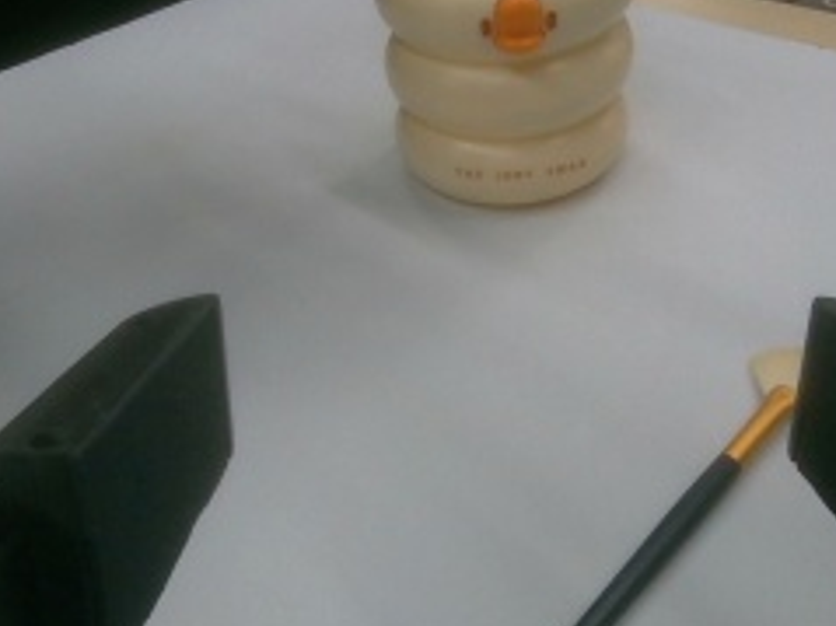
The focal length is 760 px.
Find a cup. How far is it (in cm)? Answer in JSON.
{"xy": [508, 29], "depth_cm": 26.1}
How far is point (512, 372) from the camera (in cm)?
25.3
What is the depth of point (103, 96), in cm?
44.1
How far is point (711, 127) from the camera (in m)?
0.36
